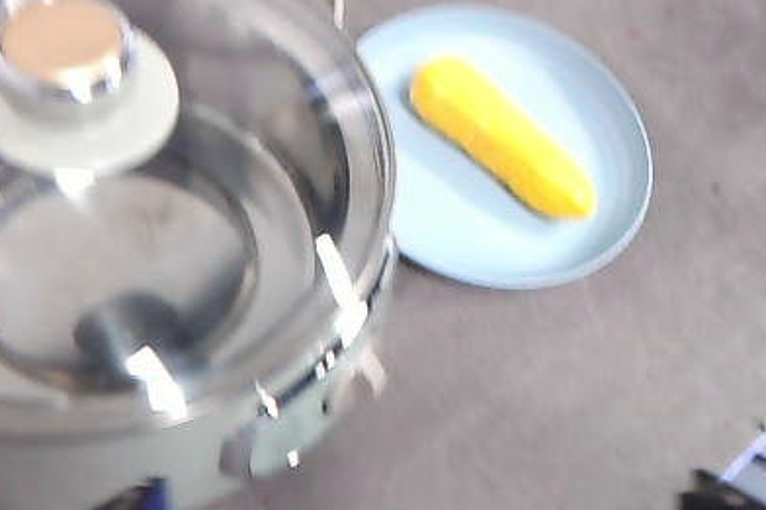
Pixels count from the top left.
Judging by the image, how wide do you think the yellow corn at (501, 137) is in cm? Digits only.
4

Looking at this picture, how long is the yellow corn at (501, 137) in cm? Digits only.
13

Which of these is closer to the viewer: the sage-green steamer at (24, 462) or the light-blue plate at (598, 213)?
sage-green steamer

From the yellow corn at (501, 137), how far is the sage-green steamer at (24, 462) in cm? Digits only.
32

